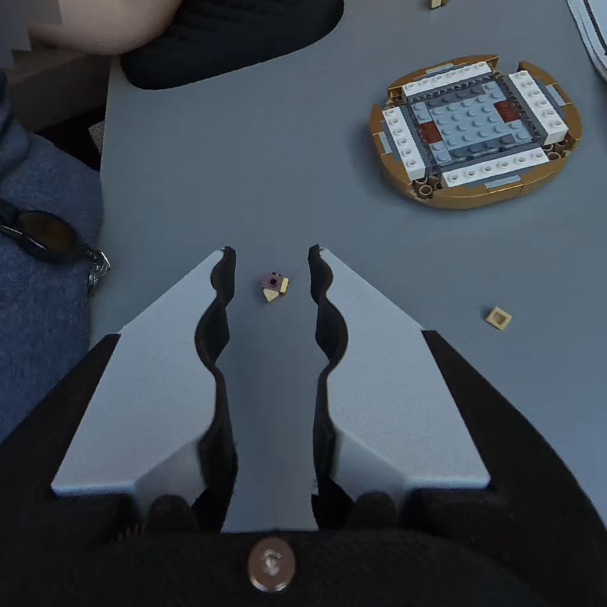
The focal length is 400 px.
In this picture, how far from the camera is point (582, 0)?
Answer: 0.262 m
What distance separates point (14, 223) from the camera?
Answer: 0.175 m
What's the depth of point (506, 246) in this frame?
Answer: 0.204 m
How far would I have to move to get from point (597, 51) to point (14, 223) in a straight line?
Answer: 0.333 m
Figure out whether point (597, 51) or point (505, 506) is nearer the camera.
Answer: Point (505, 506)
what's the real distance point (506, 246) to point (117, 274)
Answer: 0.216 m
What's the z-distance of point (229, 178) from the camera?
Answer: 0.253 m
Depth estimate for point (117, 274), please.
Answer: 0.236 m
